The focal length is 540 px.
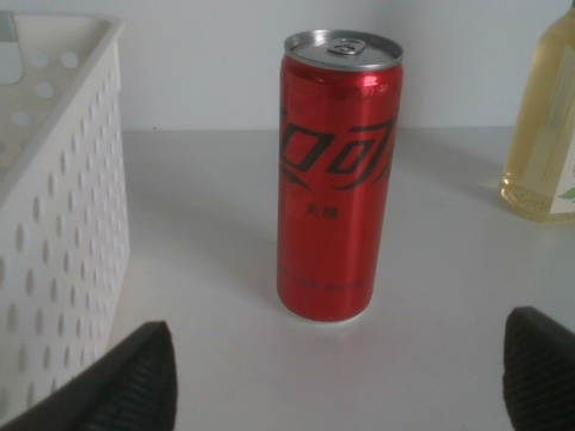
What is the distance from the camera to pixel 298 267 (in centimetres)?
28.9

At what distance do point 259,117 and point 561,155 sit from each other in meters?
0.29

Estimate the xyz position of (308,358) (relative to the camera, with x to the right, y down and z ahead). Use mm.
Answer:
(11, 76, 289)

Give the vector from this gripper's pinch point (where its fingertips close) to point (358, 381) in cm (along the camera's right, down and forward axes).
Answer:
(2.4, 5.4, 15.7)

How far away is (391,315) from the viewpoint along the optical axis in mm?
320

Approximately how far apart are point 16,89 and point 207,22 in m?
0.23

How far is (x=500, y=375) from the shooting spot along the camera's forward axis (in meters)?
0.28

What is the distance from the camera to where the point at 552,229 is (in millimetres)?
411

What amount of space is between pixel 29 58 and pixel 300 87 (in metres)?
0.15

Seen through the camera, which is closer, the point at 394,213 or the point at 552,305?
the point at 552,305

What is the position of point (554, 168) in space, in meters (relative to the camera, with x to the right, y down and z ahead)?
(0.196, -0.035, 0.389)

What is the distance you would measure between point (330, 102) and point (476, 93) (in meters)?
0.37

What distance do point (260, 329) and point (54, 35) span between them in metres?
0.19

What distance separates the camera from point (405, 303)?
33.0cm

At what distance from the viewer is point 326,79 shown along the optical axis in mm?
224

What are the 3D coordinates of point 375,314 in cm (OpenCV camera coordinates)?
(5.2, 5.9, 32.1)

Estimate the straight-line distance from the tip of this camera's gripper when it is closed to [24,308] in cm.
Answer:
10.1

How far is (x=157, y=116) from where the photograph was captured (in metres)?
0.54

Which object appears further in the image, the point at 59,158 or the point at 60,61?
the point at 60,61

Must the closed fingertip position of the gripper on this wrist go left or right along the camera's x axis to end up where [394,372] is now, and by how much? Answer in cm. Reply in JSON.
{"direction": "right", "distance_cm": 4.4}

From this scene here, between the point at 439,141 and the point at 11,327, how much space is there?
472 millimetres

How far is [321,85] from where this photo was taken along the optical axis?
0.23m

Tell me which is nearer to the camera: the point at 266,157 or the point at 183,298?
the point at 183,298

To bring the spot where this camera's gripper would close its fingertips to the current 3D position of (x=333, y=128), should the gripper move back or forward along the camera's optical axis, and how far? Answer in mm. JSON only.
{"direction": "forward", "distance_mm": 115}

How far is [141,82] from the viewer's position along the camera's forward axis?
20.62 inches

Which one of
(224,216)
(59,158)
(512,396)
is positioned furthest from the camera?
(224,216)

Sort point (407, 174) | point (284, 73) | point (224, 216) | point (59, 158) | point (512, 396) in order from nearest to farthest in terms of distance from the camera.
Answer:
point (512, 396) → point (59, 158) → point (284, 73) → point (224, 216) → point (407, 174)
